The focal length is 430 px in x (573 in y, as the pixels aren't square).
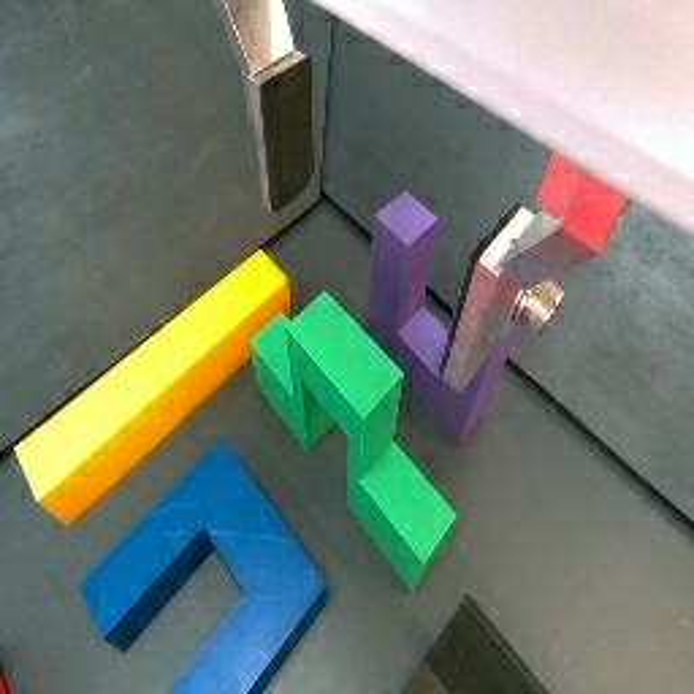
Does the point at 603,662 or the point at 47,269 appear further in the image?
the point at 47,269

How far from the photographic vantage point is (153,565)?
243mm

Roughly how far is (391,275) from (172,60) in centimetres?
23.3

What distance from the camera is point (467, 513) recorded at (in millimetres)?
290

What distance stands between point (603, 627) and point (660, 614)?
3.8 centimetres

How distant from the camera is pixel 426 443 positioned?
31.5 centimetres

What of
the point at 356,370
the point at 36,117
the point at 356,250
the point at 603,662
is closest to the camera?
the point at 356,370

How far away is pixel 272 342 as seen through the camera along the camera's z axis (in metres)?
0.300

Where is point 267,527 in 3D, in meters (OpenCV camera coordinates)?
(-0.043, 0.079, 0.253)

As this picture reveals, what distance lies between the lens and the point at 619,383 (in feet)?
0.990

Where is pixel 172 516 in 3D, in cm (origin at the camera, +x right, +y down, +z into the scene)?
(-10.1, 7.6, 25.6)

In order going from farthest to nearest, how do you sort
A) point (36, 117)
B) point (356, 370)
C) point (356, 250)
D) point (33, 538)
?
point (356, 250)
point (36, 117)
point (33, 538)
point (356, 370)

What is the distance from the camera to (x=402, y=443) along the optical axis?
0.315m

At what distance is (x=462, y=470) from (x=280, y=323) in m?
0.153

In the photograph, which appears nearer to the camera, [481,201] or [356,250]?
[481,201]

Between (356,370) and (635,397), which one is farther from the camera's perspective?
(635,397)

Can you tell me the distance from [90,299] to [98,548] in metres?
0.140

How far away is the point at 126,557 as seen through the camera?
0.804 ft

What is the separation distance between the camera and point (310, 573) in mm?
242

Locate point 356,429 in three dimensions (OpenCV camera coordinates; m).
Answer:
(0.009, 0.031, 0.222)

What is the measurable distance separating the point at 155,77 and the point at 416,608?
35.8 centimetres

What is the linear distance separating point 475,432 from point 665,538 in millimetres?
132

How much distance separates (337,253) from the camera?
16.00 inches
